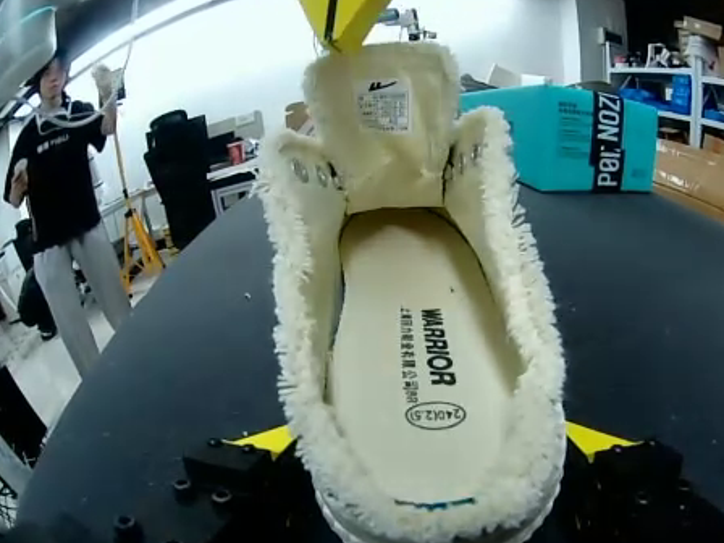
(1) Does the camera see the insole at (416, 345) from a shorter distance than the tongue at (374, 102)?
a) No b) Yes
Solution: b
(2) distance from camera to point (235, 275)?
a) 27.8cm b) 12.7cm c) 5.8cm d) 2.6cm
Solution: a
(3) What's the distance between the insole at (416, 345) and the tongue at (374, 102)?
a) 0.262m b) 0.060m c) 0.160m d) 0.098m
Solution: d
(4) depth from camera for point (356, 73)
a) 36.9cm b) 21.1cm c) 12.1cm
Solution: c
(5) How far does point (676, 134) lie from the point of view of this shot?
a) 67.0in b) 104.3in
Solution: a
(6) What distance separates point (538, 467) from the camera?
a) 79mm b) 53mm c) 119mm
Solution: b
